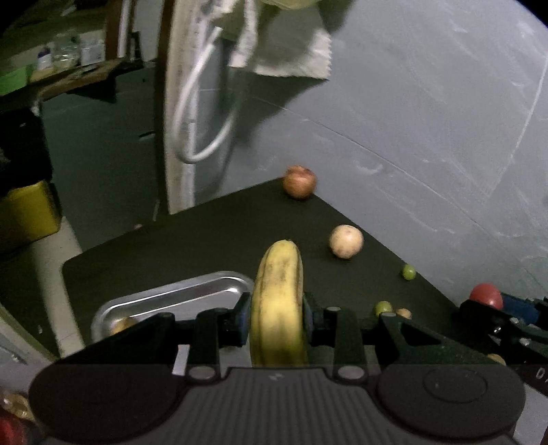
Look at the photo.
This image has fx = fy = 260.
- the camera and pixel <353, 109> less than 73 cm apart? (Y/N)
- Y
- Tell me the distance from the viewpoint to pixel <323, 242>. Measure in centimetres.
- 41.4 cm
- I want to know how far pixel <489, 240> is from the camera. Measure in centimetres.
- 29.2 cm
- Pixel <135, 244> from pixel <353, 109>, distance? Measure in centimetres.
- 41.0 cm
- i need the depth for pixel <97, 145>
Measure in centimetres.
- 70.8 cm
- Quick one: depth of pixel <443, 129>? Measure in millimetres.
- 290 mm
